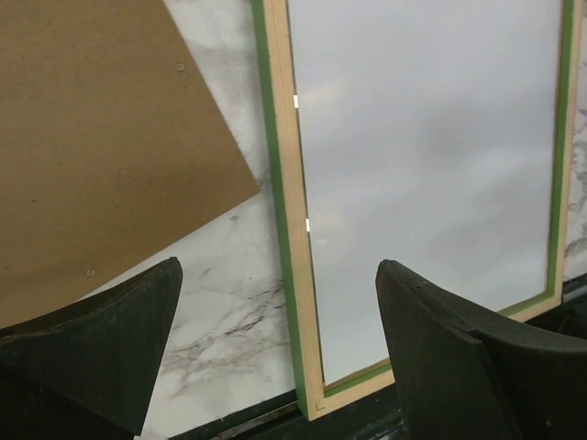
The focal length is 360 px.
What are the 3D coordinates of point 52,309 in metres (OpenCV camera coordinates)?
(-0.143, 0.050, 0.209)

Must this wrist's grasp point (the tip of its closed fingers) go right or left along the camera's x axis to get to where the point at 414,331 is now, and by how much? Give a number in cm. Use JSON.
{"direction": "right", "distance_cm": 4.1}

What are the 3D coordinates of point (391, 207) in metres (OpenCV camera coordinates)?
(0.082, -0.014, 0.308)

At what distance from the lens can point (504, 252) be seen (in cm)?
38.5

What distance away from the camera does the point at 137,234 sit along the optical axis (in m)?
0.222

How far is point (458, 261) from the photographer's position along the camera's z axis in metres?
0.355

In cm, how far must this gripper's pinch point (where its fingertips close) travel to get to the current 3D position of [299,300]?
11.7

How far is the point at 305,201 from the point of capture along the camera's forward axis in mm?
271

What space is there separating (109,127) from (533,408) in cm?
22.6

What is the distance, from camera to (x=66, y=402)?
74mm

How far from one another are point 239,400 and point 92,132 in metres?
0.213

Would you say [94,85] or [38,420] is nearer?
[38,420]

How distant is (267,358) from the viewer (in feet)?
0.915

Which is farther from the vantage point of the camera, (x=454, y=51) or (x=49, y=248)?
(x=454, y=51)

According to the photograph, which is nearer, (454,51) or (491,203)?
(454,51)

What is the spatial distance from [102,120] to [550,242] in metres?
0.463

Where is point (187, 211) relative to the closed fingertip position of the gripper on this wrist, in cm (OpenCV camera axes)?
(-6.4, -2.7, 8.3)

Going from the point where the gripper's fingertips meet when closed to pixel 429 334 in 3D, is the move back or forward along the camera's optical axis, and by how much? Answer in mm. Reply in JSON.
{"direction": "back", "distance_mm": 55}

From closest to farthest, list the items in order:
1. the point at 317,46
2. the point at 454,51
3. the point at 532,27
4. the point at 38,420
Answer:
the point at 38,420 → the point at 317,46 → the point at 454,51 → the point at 532,27

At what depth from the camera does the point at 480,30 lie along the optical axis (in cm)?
32.0

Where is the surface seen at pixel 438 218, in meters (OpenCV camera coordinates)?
(0.133, -0.005, 0.334)

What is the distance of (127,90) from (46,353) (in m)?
0.181

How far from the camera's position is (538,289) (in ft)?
1.388

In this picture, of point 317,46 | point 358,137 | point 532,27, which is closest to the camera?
point 317,46

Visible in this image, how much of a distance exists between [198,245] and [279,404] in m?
0.152

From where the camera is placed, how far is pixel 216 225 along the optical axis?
0.805 ft
